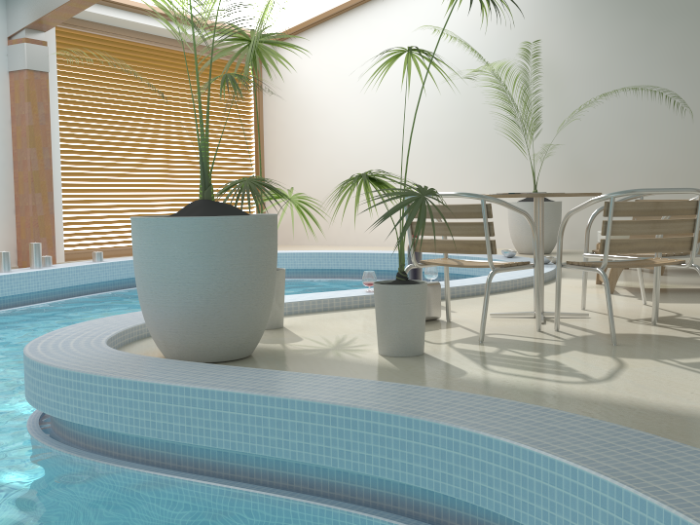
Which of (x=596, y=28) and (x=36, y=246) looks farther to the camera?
(x=596, y=28)

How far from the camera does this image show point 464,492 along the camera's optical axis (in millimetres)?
2365

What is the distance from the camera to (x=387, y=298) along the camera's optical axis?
384 centimetres

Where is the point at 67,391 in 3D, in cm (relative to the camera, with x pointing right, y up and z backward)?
(-108, -49, -329)

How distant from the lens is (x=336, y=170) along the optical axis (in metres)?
13.3

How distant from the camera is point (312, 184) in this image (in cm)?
1353

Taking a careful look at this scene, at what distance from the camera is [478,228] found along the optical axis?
429cm

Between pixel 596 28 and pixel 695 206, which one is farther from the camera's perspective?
pixel 596 28

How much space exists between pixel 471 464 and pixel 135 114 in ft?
34.2

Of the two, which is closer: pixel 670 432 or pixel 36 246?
pixel 670 432

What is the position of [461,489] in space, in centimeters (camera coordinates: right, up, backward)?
(31, -62, -237)

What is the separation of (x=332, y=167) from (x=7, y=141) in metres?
5.15

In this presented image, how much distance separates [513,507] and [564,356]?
1.70 m

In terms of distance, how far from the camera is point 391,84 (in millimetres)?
12672

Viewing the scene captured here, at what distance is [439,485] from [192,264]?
5.27ft

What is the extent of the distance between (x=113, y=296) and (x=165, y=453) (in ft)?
20.0

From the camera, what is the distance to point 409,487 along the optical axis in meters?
2.64

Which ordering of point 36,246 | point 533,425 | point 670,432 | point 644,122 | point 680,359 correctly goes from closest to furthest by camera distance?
point 533,425, point 670,432, point 680,359, point 36,246, point 644,122

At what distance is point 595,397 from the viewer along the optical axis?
302 centimetres

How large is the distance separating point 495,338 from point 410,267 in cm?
61

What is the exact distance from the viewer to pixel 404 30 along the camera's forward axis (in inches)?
492

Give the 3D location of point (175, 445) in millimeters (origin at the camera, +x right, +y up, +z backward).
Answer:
(-633, -665, -3128)

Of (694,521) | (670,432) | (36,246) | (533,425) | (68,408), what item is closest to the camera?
(694,521)
